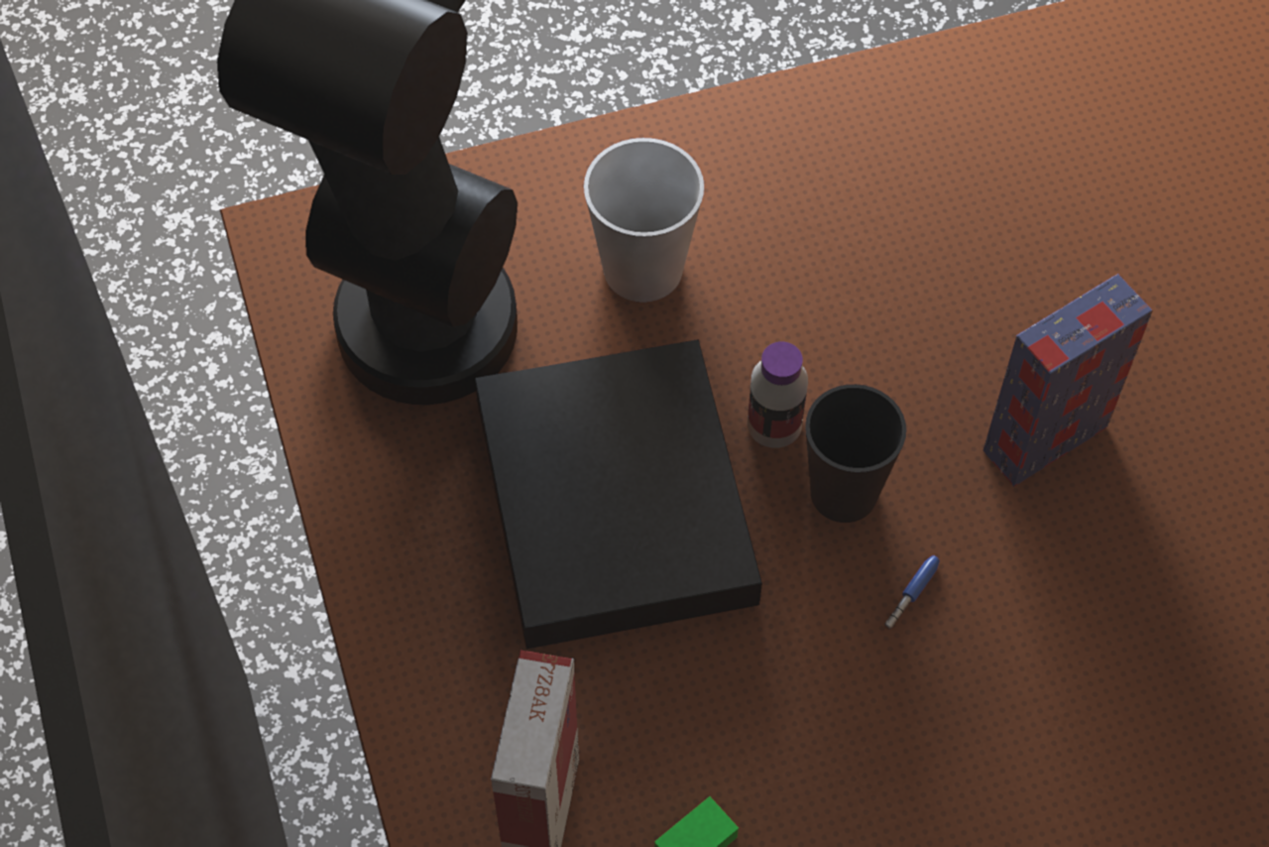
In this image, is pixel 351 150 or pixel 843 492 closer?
pixel 351 150

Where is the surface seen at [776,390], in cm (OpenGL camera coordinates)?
(10.5, 2.5, -160.8)

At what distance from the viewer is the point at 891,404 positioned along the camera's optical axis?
1.577m

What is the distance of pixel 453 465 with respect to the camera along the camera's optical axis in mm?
1665

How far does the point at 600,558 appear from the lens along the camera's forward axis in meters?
1.583

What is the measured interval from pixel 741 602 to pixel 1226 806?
1.219ft

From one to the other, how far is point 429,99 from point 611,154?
0.328 metres

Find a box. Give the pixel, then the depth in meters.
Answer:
(536, 753), 1.360 meters

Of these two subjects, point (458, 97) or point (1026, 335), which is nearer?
point (1026, 335)

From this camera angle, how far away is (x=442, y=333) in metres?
1.660

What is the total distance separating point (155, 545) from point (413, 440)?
23.0 centimetres

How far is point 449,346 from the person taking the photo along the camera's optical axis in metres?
1.677

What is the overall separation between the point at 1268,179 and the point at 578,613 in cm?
70.1

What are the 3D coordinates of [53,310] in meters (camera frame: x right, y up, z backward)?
(-0.375, 0.073, -1.405)

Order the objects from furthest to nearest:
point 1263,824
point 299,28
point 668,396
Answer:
point 668,396, point 1263,824, point 299,28

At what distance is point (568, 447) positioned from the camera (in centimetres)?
162.9

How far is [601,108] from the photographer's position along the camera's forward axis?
9.803 ft

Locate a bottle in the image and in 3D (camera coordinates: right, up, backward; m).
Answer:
(777,396), at (0.106, 0.020, -1.611)

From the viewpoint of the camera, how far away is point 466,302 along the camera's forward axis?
1596mm
